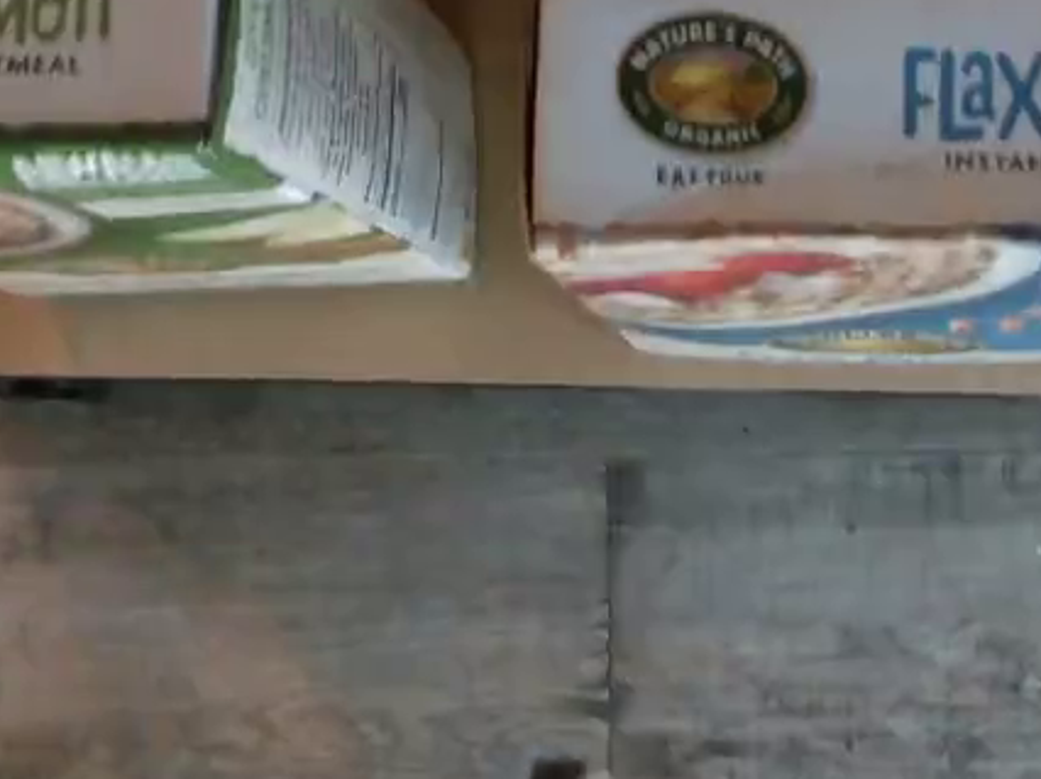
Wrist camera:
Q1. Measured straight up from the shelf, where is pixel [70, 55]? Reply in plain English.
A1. Its height is 8.0 inches.

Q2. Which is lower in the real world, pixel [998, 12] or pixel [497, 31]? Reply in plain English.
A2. Pixel [497, 31] is lower.

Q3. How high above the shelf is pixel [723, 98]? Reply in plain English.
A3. Its height is 7.8 inches.

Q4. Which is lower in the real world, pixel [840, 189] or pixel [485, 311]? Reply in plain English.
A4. Pixel [485, 311] is lower.

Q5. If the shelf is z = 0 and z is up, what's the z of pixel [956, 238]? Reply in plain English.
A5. It's 7.9 inches up.

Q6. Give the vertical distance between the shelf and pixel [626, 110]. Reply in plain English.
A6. It's 7.9 inches up.

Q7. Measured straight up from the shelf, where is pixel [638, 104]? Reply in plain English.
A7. It's 7.9 inches up.

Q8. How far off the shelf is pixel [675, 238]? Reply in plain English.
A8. It's 7.9 inches up.

